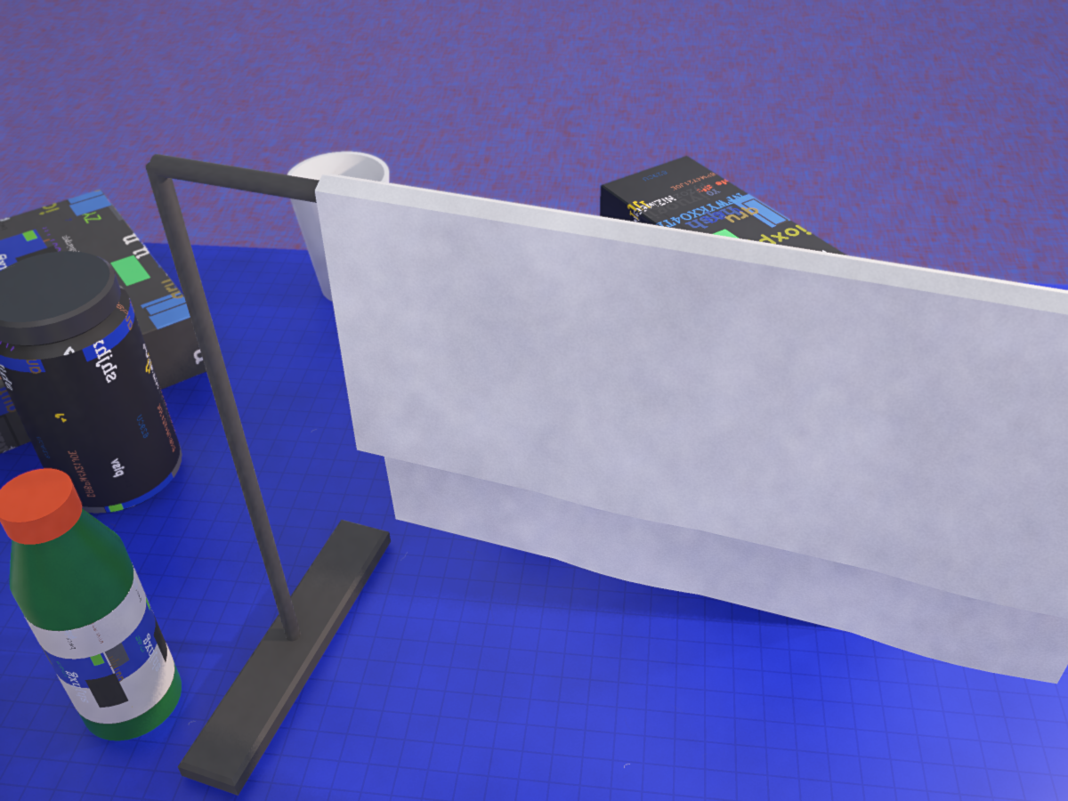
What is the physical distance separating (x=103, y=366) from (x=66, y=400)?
0.027m

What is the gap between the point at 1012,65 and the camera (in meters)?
2.762

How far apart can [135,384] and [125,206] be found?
6.318 feet

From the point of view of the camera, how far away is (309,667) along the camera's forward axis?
20.20 inches

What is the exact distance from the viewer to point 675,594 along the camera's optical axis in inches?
21.71

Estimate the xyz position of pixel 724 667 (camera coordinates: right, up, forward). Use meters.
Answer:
(0.095, -0.133, 0.516)

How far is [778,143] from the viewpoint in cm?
246.1

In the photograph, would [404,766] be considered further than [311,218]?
No

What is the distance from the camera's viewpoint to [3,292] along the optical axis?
1.760 ft

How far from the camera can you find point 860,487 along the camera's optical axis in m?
0.327

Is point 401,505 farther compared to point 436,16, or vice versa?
point 436,16

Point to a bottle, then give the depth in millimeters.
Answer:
(87, 608), 435 millimeters

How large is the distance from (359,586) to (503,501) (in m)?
0.169

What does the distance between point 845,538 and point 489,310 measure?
5.47 inches

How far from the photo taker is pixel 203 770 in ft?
1.536

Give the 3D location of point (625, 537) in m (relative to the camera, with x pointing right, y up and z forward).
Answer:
(0.035, -0.053, 0.403)

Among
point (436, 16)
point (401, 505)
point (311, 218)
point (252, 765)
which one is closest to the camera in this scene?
point (401, 505)

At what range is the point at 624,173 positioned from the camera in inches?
93.29
